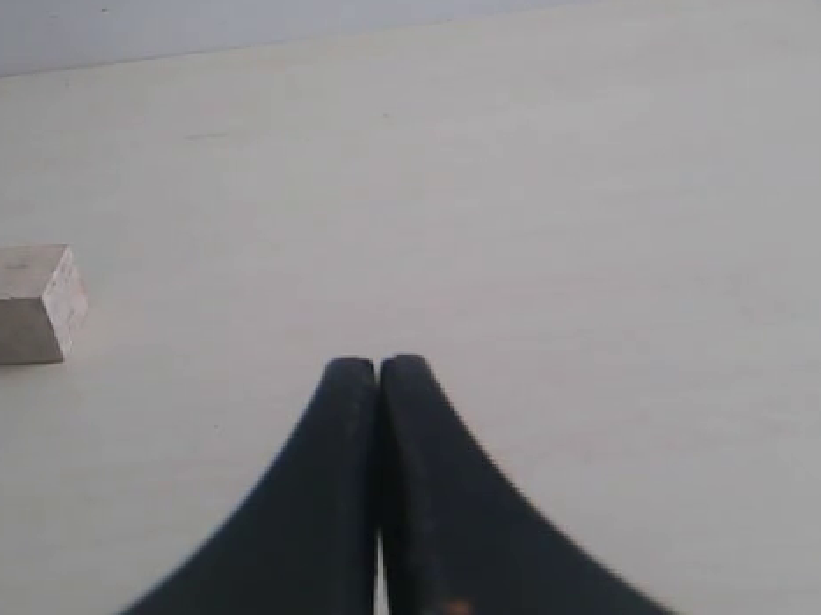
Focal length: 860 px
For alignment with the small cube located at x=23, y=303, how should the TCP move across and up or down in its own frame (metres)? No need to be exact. Left by 0.15 metres, down by 0.11 metres.
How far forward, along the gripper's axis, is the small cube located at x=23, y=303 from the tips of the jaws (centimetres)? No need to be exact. Approximately 23 centimetres.
